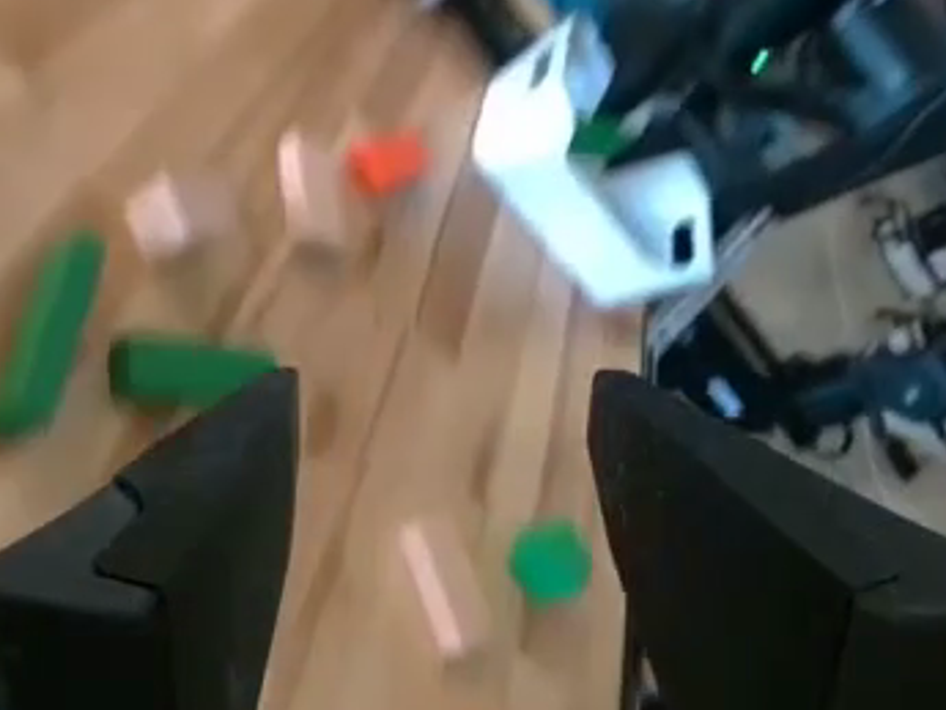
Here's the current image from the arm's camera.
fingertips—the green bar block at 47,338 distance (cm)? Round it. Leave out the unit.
23
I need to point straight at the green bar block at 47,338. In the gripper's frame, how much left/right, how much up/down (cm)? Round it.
left by 13 / down by 7
